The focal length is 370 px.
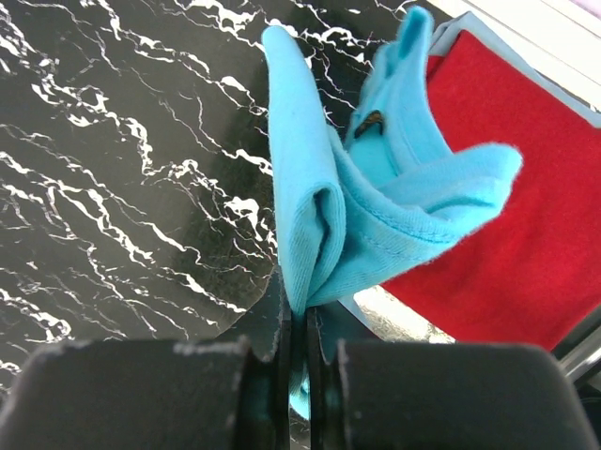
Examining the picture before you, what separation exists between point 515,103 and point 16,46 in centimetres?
51.4

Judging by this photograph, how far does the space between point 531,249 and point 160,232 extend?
39.2 cm

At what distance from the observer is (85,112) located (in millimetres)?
415

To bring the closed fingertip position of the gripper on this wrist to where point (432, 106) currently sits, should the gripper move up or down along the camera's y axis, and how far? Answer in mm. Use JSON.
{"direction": "up", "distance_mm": 119}

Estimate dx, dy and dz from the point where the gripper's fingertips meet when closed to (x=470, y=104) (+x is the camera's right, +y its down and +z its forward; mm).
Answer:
(133, -118, 140)

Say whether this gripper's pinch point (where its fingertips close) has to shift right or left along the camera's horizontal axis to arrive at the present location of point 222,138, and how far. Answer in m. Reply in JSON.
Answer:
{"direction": "left", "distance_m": 0.086}

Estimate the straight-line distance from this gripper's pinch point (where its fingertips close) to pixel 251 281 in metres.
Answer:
0.298

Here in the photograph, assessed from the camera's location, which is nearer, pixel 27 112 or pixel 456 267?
pixel 456 267

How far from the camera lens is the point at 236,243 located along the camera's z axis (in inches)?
16.76

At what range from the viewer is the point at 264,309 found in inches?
3.96

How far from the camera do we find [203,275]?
1.473 ft

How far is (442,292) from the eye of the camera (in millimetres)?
339

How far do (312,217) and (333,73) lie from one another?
290 mm

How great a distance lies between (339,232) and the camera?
10.2 cm

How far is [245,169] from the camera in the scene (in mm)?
396

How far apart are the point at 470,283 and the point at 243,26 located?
32.2 centimetres

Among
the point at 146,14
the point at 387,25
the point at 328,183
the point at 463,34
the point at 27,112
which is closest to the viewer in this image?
the point at 328,183

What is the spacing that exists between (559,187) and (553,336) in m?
0.141

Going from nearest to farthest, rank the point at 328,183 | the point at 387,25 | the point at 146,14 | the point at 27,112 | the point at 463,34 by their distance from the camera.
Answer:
the point at 328,183, the point at 463,34, the point at 387,25, the point at 146,14, the point at 27,112

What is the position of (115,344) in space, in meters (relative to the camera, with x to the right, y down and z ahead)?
(-0.018, 0.011, 0.034)

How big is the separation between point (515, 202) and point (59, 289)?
56.4 cm

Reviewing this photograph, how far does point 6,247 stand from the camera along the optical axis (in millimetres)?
503

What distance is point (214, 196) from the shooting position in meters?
0.413

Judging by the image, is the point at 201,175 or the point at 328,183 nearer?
the point at 328,183

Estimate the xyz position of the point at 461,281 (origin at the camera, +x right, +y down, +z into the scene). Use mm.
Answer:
(142, 48, 331)

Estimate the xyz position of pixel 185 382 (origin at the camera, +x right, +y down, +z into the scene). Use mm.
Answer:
(-11, 14, 33)
